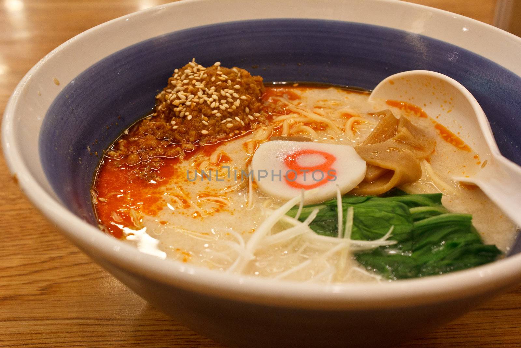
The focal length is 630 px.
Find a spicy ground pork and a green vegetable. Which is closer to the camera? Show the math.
Spicy ground pork: pixel (194, 114), depth ≈ 28.9 cm
Green vegetable: pixel (411, 233), depth ≈ 22.3 cm
Comparison: 22.3 < 28.9
Answer: green vegetable
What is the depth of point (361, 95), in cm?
32.4
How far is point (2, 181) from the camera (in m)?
0.280
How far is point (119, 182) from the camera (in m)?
0.265
